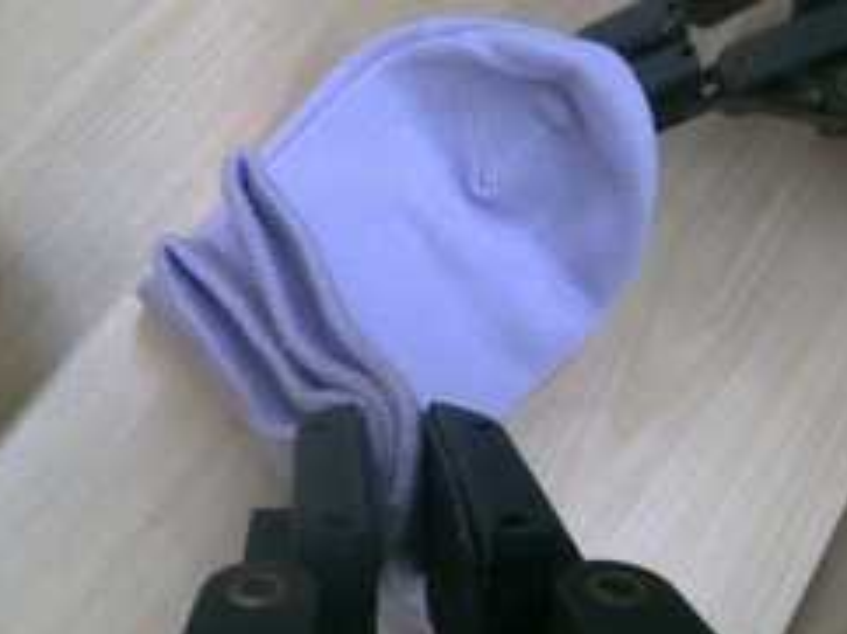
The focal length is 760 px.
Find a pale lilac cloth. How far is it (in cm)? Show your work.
Pixel: (404, 271)
Opposite edges: (209, 221), (542, 377)
Size in pixels = sqrt((542 - 209)**2 + (377 - 221)**2) = 368 px
Real size ~ 8.4 cm
Distance = focal length * real size / size in pixels = 760 * 8.4 / 368 = 17.3 cm
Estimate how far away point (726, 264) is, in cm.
21.6
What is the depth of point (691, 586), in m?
0.197
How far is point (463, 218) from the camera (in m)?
0.176
